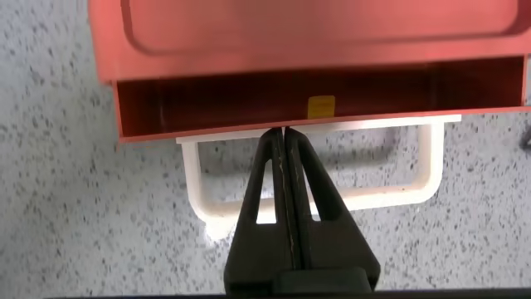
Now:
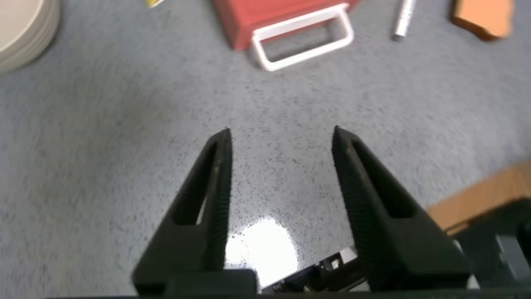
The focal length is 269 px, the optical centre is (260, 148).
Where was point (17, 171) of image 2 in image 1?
out of view
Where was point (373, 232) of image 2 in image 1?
on the gripper
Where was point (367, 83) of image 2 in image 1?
[426, 224]
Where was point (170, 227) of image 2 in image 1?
on the gripper
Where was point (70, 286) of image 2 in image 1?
out of view
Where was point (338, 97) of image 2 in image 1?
hidden
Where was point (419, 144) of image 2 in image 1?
out of view
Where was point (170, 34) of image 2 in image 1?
[16, 13]
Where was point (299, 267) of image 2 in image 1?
out of view
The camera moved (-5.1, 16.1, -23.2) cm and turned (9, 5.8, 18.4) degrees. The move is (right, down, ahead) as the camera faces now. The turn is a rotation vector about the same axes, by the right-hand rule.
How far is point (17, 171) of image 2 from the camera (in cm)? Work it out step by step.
In image 1: out of view, so can't triangulate
Estimated depth ≈ 33.2 cm
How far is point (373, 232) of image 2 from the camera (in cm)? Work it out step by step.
In image 1: it moves with the camera, so can't triangulate
Estimated depth ≈ 7.7 cm
